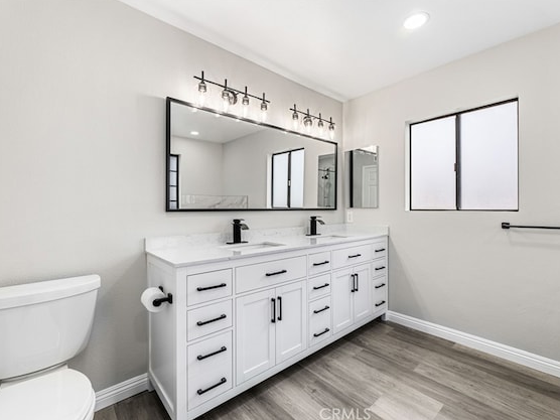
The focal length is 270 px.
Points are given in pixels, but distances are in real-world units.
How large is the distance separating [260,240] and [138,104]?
1.33 metres

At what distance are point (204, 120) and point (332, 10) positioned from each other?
113 cm

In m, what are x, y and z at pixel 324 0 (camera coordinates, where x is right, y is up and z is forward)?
(0.28, 1.31, 1.68)

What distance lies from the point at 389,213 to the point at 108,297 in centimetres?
249

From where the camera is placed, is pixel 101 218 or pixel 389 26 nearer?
pixel 101 218

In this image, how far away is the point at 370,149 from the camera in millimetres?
2924

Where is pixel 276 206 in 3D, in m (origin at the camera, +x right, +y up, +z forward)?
(-0.03, 0.03, 2.47)

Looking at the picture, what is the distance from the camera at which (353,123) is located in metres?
3.10

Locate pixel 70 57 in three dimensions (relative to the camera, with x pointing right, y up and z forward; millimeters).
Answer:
(-1158, 840, 1510)

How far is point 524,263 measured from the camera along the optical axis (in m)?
1.98

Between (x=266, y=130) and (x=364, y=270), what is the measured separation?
60.5 inches

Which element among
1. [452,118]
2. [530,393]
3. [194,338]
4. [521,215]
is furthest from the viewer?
[452,118]

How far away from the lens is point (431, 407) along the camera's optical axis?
5.16 ft

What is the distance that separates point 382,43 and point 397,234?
1710 mm

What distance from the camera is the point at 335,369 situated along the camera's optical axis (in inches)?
76.9

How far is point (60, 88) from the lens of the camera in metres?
1.49

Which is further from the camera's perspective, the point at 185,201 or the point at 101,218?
the point at 185,201

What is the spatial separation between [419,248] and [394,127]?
4.03ft

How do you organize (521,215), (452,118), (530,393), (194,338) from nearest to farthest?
(194,338) < (530,393) < (521,215) < (452,118)

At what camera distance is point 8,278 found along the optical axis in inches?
53.5

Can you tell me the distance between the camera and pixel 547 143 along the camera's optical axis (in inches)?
73.8

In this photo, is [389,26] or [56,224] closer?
[56,224]

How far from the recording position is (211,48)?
2.06m
